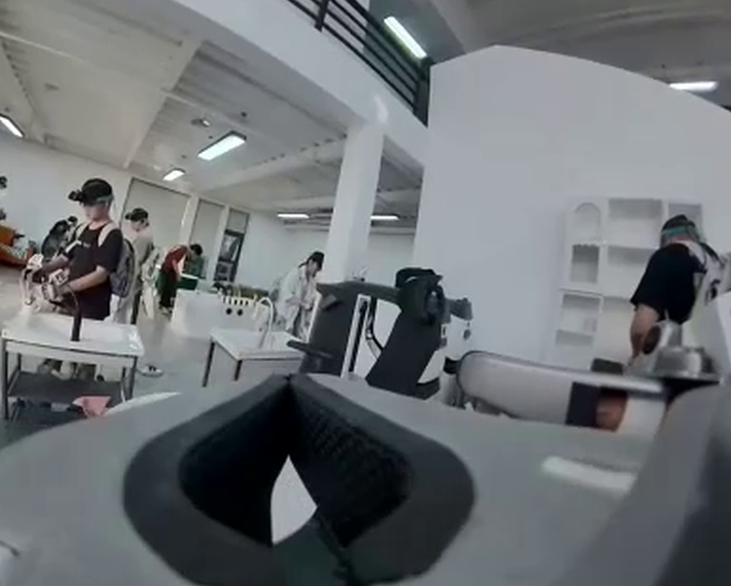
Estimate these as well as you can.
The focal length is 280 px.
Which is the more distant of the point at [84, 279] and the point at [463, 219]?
The point at [463, 219]

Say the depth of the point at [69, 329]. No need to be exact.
Roughly 1.0m

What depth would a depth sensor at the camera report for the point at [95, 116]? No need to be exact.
Roughly 2.2m

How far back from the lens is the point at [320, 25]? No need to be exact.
Roughly 1.7m

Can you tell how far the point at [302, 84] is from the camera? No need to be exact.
Roughly 1.6m

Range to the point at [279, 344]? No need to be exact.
Roughly 2.0m

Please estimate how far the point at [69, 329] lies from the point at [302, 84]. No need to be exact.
Roughly 2.1m

